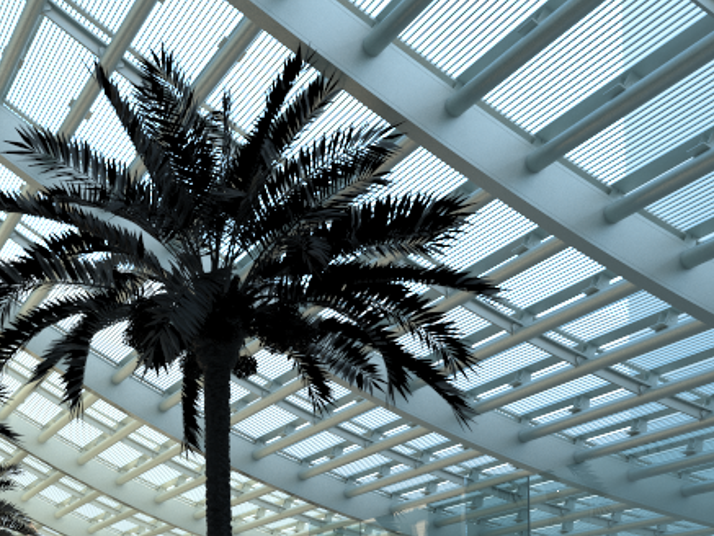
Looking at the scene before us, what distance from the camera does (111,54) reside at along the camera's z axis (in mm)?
16150

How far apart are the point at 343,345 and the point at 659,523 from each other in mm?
6448

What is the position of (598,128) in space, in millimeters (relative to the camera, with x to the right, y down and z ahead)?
(2117, -1163, 13552)

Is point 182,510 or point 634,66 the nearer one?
point 634,66

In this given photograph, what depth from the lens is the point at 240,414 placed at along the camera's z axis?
77.8ft

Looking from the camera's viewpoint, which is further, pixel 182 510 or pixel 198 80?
pixel 182 510

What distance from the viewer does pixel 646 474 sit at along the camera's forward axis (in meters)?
9.07

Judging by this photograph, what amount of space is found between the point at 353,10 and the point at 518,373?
6.80m

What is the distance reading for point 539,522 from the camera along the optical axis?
10092 millimetres

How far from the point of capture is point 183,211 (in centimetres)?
1237

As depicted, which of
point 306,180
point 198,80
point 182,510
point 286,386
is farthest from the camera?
point 182,510

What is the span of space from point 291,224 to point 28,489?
2501 centimetres

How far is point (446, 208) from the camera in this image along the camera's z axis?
12564 mm

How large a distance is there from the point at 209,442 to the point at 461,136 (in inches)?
149

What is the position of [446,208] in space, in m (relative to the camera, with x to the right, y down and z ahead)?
(0.74, -0.46, 12.56)

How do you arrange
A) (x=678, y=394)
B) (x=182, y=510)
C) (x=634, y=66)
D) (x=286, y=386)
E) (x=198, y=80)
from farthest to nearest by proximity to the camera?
1. (x=182, y=510)
2. (x=286, y=386)
3. (x=678, y=394)
4. (x=198, y=80)
5. (x=634, y=66)

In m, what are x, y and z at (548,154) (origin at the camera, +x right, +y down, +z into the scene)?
(1.76, -0.99, 14.19)

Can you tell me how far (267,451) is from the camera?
2494 centimetres

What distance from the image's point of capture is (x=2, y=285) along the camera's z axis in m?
13.7

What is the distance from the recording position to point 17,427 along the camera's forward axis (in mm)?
30010

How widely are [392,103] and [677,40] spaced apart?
2.61 m

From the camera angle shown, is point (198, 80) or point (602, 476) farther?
point (198, 80)

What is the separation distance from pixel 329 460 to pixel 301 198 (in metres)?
12.6
